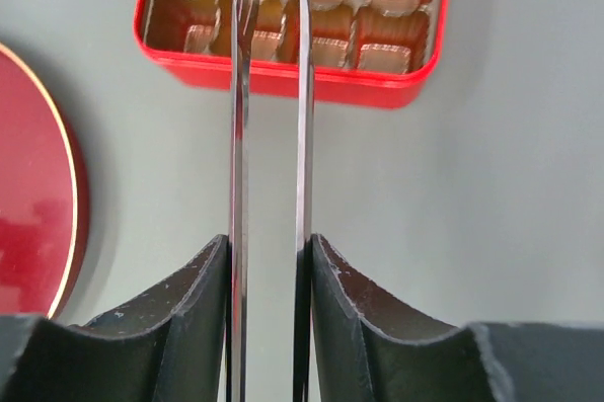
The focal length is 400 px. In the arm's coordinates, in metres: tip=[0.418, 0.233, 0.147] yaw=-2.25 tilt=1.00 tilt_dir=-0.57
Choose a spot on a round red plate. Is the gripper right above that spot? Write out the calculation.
Round red plate: pixel (19, 185)
Where the gripper would land: (303, 240)
Error right in the picture ~ -0.225 m
Error up in the picture ~ 0.042 m
Picture right, in the arm's axes = (cos(yaw), sin(yaw)) = (cos(-2.25), sin(-2.25)) = (-0.628, -0.778)
Picture up, in the arm's axes = (-sin(yaw), cos(yaw)) = (0.778, -0.628)
Move = error right * picture right + error up * picture up = -0.225 * (-0.628, -0.778) + 0.042 * (0.778, -0.628) = (0.174, 0.149) m
New position = tip + move = (0.418, 0.233) + (0.174, 0.149) = (0.592, 0.382) m
Distance to move = sqrt(0.174**2 + 0.149**2) = 0.229 m
Lined up (within 0.02 m)? 0.229 >= 0.02, so no
